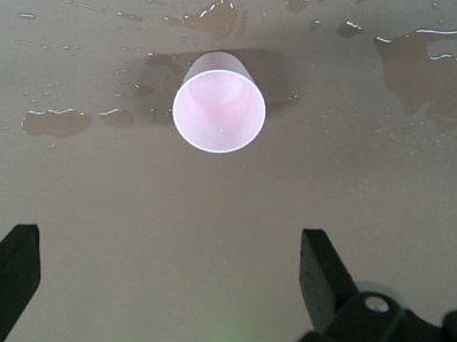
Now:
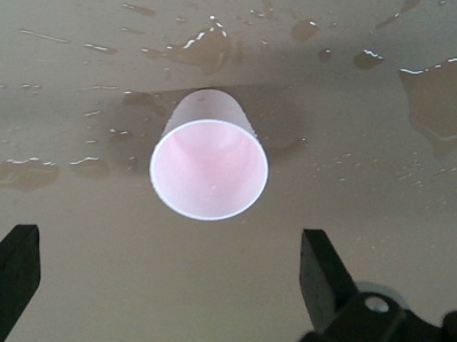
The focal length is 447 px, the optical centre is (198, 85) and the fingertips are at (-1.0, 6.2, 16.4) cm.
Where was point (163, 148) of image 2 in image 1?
[182, 94]
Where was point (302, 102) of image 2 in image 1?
[295, 64]
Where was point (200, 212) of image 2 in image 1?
[210, 147]
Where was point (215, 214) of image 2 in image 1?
[222, 148]
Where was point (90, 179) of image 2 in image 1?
[116, 127]
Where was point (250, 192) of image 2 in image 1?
[252, 130]
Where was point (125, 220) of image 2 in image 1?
[145, 163]
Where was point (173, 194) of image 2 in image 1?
[189, 132]
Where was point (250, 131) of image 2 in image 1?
[253, 82]
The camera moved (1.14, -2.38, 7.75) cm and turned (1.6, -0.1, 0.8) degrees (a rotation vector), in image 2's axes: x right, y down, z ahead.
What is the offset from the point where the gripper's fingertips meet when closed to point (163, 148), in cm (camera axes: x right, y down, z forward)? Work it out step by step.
Match in image 1: (182, 94)
Lens distortion: small
Without the rotation = (182, 94) rotated by (-1.6, 0.1, -0.8) degrees = (183, 107)
Parallax in y = 107 - 148 = -41 px
Pixels from centre = 107 - 85 = 22 px
Depth = (focal length × move down - pixels from centre × move ahead) / parallax = (447 × (-2.38) - 22 × 7.75) / (-41) = (-1063.86 - 170.5) / (-41) = -1234.36 / (-41) = 30.1 cm
Right of the camera = (x - centre x) × depth / focal length = (163 - 198) × 30.1 / 447 = -2.4 cm
Down from the camera = (y - centre y) × depth / focal length = (148 - 85) × 30.1 / 447 = 4.2 cm
From the fingertips = (right, down, depth) - fingertips = (-2.4, 4.2, 30.1) - (-1.0, 6.2, 16.4) = (-1.4, -2.0, 13.7) cm
Would closing now pinch that exact spot? no
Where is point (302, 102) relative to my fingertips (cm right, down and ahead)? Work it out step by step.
Match in image 1: (295, 64)
Lens distortion: small
Without the rotation = (295, 64) rotated by (-1.6, 0.1, -0.8) degrees = (296, 75)
Parallax in y = 75 - 102 = -27 px
Pixels from centre = 75 - 85 = -10 px
Depth = (focal length × move down - pixels from centre × move ahead) / parallax = (447 × (-2.38) - (-10) × 7.75) / (-27) = (-1063.86 - (-77.5)) / (-27) = -986.36 / (-27) = 36.5 cm
Right of the camera = (x - centre x) × depth / focal length = (302 - 198) × 36.5 / 447 = 8.5 cm
Down from the camera = (y - centre y) × depth / focal length = (102 - 85) × 36.5 / 447 = 1.4 cm
From the fingertips = (right, down, depth) - fingertips = (8.5, 1.4, 36.5) - (-1.0, 6.2, 16.4) = (9.5, -4.8, 20.1) cm
Would closing now pinch that exact spot? no
